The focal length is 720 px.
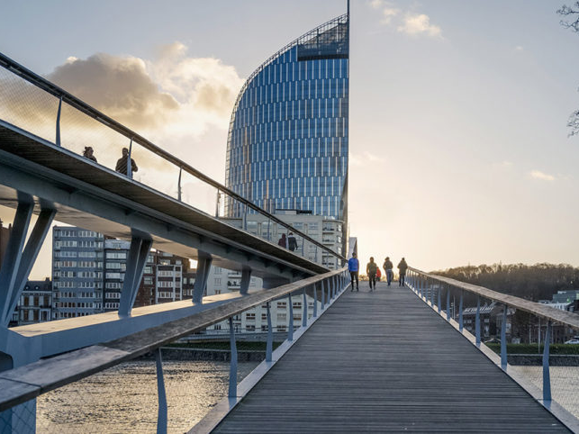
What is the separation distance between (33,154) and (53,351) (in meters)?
4.34

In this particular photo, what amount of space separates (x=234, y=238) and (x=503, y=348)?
16015 millimetres

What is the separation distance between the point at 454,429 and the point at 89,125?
9647 mm

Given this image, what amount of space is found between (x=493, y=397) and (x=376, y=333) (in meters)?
5.73

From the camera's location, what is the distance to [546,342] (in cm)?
655

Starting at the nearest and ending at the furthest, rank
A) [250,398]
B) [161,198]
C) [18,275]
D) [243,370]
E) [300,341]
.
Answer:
[250,398], [243,370], [300,341], [18,275], [161,198]

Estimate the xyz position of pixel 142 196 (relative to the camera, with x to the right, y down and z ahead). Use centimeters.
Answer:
(-337, -47, 1708)

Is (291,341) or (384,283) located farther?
(384,283)

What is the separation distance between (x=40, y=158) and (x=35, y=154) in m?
0.28

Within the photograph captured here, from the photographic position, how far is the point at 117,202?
57.3ft

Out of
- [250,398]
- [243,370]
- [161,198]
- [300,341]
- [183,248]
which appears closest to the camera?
[250,398]

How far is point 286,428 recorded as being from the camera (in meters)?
5.71

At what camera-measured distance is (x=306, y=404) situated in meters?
6.62

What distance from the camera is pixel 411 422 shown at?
5.86 m

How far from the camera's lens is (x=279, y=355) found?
948 cm

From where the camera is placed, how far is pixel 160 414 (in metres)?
4.95

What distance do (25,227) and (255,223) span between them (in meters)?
9.68

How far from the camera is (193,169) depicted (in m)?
17.4

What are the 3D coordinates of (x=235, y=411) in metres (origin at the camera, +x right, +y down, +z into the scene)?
(-0.46, 1.68, 6.34)

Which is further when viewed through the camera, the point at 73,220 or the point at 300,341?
the point at 73,220

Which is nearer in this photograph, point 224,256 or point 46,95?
point 46,95

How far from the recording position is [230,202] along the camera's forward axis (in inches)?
818

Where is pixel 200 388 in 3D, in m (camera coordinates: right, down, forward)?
(-6.27, 12.17, 52.01)
